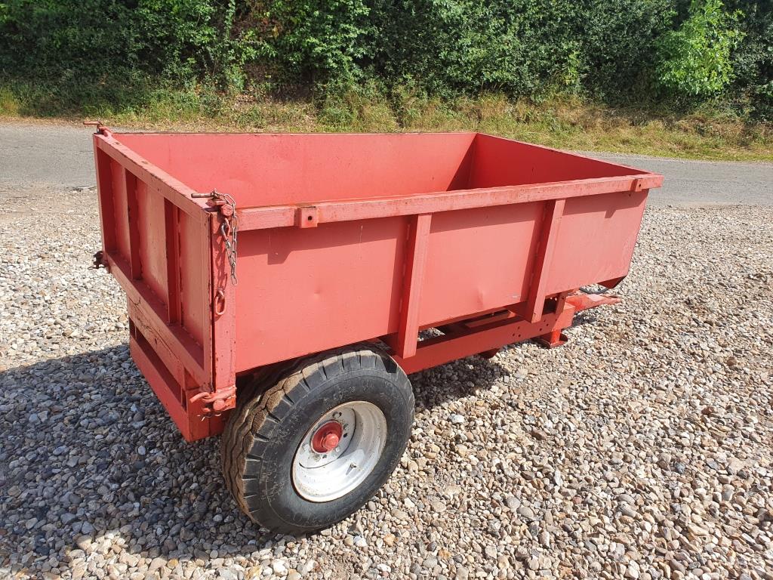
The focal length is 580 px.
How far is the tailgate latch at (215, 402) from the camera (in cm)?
167.0
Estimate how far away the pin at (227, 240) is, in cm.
149.1
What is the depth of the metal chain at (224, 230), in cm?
149.1
